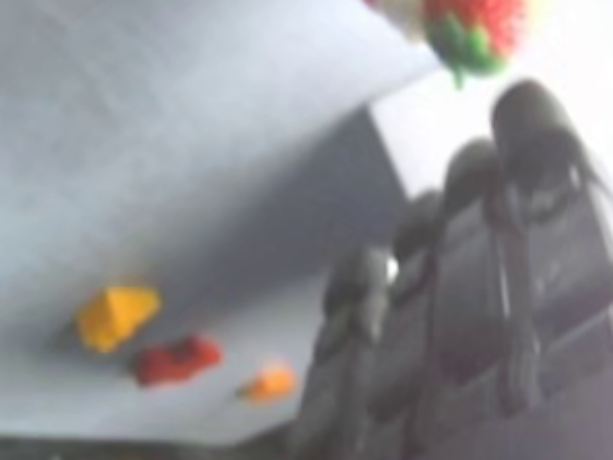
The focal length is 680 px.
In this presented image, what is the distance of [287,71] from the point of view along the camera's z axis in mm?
260

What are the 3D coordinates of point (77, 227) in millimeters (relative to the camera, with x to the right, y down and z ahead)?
(-97, 0, 301)

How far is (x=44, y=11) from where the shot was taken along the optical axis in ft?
0.666

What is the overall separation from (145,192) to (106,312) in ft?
0.312

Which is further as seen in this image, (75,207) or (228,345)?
(228,345)

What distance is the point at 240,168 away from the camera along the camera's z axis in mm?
305

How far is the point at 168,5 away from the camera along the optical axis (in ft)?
0.709

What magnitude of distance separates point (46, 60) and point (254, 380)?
0.465 m

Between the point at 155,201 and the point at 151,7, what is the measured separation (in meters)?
0.105

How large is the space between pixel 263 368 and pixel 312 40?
412 mm

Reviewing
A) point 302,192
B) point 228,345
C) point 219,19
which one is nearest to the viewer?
point 219,19

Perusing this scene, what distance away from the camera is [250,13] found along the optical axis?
0.230 metres

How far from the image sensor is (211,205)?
32.3 cm

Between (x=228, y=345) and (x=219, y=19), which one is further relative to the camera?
(x=228, y=345)

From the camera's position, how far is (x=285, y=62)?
256 mm

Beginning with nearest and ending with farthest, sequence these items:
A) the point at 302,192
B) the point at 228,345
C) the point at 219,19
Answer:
the point at 219,19, the point at 302,192, the point at 228,345

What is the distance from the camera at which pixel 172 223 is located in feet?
1.067

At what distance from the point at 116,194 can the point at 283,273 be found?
0.154 metres

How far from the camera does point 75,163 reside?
26.4 centimetres

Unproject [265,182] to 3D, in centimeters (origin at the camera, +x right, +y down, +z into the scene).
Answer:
(-1.9, -2.1, 32.2)

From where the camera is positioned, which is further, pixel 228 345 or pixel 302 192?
pixel 228 345

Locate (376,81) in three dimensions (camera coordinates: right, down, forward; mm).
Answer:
(28, -58, 284)

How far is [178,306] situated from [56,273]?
0.098 meters
